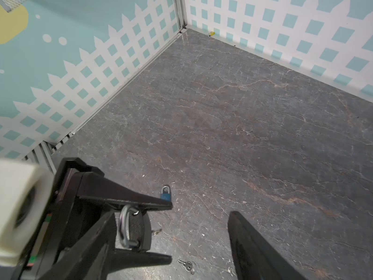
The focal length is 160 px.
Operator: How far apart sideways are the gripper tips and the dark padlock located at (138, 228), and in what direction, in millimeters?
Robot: About 26 mm left.
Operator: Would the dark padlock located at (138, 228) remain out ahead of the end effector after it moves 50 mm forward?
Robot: No
